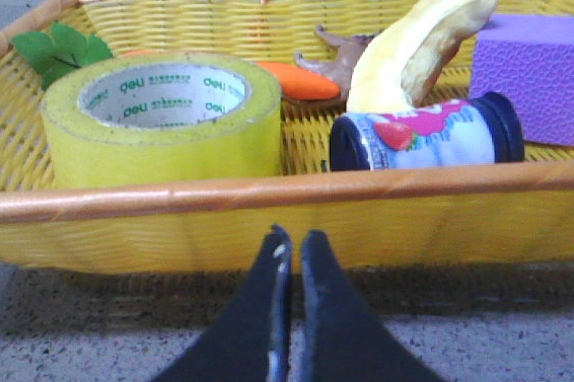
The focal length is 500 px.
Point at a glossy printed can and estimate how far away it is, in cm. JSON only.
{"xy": [455, 132], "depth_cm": 22.0}
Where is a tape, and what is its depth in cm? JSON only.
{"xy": [188, 115], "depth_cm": 29.1}
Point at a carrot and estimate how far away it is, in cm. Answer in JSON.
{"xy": [302, 84], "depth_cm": 32.5}
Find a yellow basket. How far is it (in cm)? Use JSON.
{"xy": [540, 209], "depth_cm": 16.2}
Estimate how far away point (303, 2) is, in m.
0.40
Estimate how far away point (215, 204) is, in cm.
14.7
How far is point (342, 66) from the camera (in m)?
0.34
